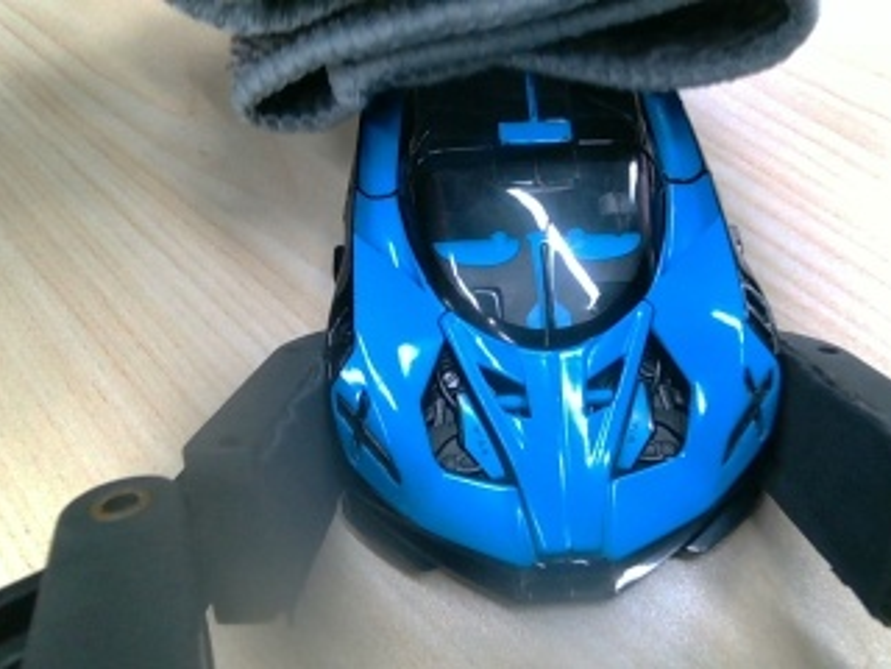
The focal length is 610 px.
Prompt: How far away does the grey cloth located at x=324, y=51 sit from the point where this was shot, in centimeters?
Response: 9.2 cm.

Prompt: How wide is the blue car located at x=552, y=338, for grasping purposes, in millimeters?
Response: 59 mm wide.

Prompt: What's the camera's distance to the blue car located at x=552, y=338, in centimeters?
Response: 7.9 cm or so.

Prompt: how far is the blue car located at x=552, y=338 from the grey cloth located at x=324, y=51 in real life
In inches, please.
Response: It comes to 2.2 in.

